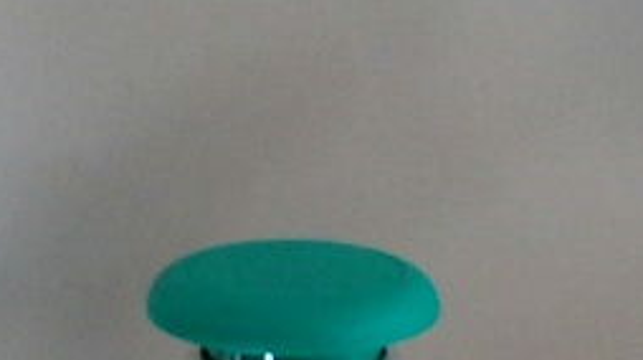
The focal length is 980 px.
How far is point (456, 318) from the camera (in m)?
0.322
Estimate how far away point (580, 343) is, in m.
0.327
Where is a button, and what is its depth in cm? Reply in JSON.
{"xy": [294, 295], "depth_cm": 12.4}
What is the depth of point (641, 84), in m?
0.296
